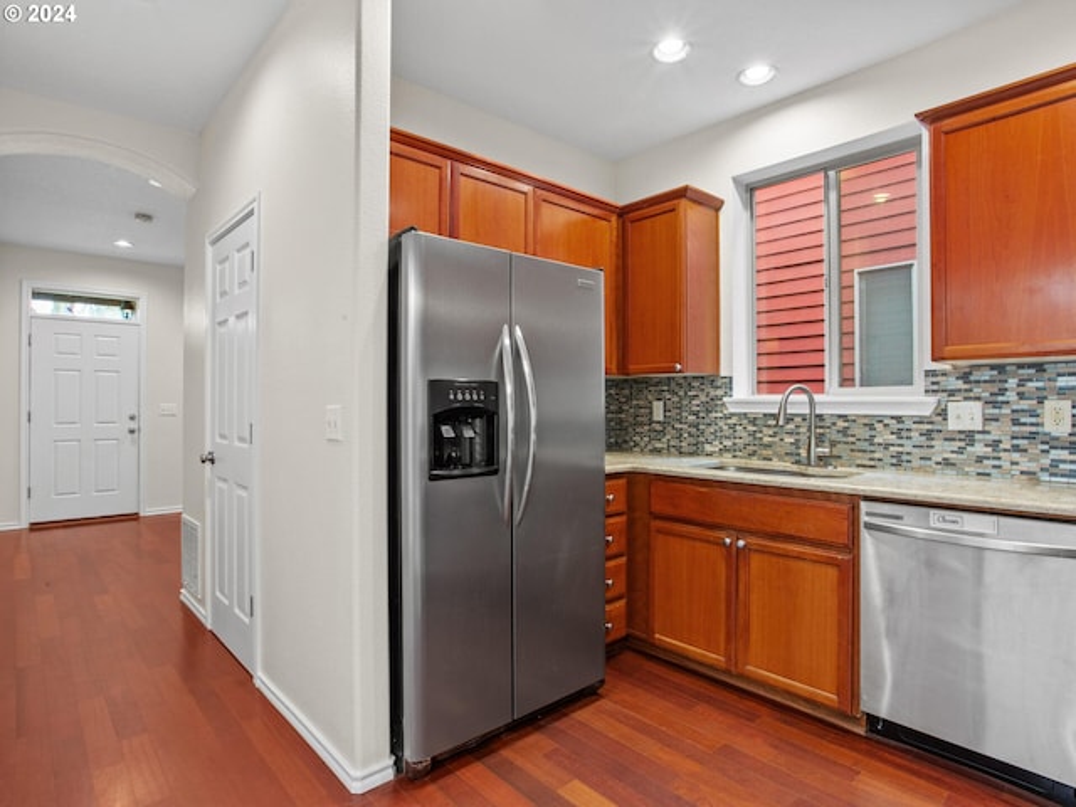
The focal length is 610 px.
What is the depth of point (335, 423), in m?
1.964
